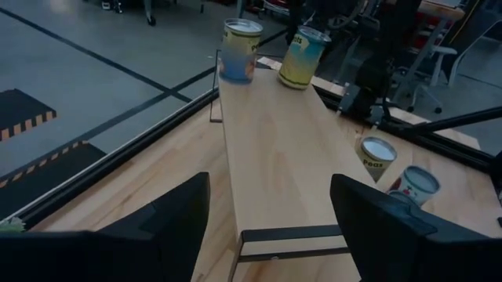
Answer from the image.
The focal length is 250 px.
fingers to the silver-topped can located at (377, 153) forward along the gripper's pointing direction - 34.4cm
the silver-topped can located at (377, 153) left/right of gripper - right
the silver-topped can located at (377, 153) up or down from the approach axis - down
